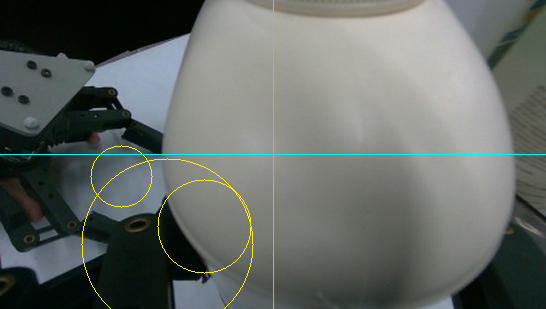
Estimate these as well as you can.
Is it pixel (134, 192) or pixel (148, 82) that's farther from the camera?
Pixel (148, 82) is the more distant one.
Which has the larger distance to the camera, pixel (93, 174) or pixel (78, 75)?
Pixel (93, 174) is the farther one.
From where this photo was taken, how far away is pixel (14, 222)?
About 0.165 metres.
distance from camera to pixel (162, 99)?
Looks like 0.315 metres.
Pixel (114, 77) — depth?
Looks like 0.334 metres.
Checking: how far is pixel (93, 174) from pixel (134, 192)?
About 0.048 metres apart.
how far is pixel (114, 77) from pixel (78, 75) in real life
It comes to 0.185 metres.
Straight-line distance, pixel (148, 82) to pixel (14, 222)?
About 0.207 metres, straight-line.
